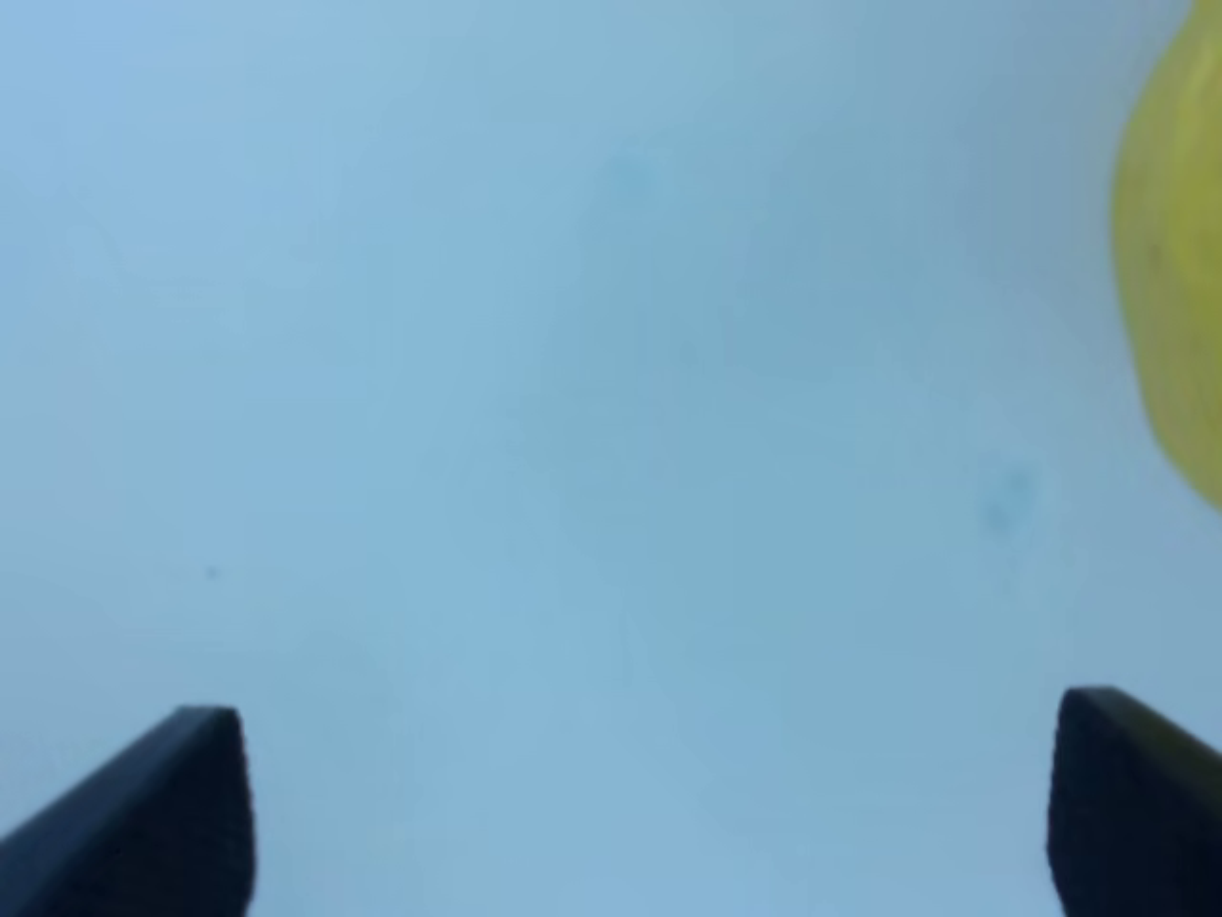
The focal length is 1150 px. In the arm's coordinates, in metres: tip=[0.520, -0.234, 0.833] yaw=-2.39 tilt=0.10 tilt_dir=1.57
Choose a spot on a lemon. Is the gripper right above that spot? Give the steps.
Lemon: at (1177, 287)
Going straight down, the gripper lands at: (670, 364)
Error right in the picture ≈ 0.087 m
Error up in the picture ≈ 0.017 m
Picture right, in the arm's axes = (cos(yaw), sin(yaw)) = (cos(-2.39), sin(-2.39)) = (-0.731, -0.683)
Picture up, in the arm's axes = (-sin(yaw), cos(yaw)) = (0.683, -0.731)
Move = error right × picture right + error up × picture up = 0.087 × (-0.731, -0.683) + 0.017 × (0.683, -0.731) = (-0.052, -0.072) m
Goal = tip + move = (0.520, -0.234) + (-0.052, -0.072) = (0.468, -0.306) m
Distance to move = √((-0.052)² + (-0.072)²) = 0.089 m
Lined up (within 0.02 m)? 0.089 ≥ 0.02, so no
